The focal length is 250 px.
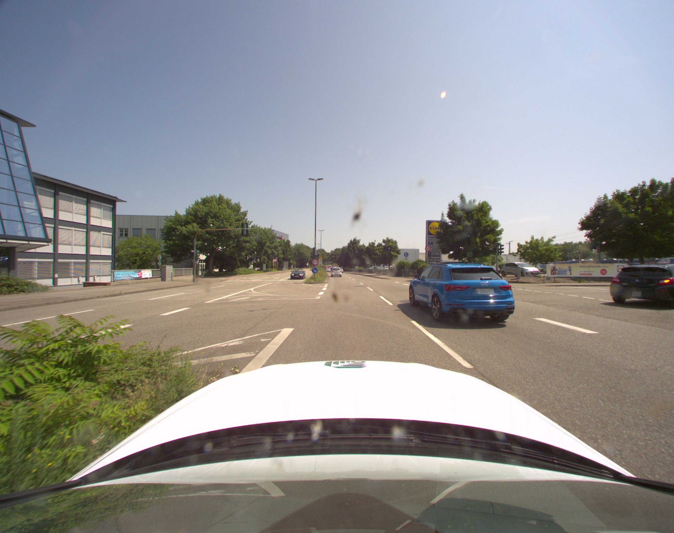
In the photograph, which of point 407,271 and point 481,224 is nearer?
point 481,224

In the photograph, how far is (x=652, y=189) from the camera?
21036 mm

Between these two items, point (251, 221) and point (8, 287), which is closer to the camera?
point (8, 287)

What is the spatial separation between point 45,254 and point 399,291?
34911mm

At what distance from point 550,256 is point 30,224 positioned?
5994 cm

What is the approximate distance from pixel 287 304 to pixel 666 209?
96.4 ft

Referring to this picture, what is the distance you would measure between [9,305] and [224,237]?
42606 millimetres

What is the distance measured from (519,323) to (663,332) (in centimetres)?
258

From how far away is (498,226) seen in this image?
23.8 m

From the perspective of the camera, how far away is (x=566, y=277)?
72.4 ft

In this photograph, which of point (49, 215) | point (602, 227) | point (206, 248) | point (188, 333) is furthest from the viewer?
point (206, 248)

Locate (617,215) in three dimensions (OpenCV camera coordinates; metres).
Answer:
(22.99, -4.04, 21.02)

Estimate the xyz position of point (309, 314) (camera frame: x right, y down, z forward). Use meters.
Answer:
(-1.03, 1.54, 7.94)

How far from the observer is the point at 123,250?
155 ft

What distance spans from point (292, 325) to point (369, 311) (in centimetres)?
287

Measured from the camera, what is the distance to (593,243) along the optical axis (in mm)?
23660

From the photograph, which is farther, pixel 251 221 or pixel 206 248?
pixel 251 221

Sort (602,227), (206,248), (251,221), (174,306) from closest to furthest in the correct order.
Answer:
1. (174,306)
2. (602,227)
3. (206,248)
4. (251,221)

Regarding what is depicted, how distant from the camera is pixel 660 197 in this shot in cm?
2013

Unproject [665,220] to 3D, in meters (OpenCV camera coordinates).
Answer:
(25.95, -3.56, 20.20)

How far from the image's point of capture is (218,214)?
46.0m

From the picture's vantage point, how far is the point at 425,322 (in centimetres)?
668

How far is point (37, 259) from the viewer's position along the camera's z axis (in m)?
24.8
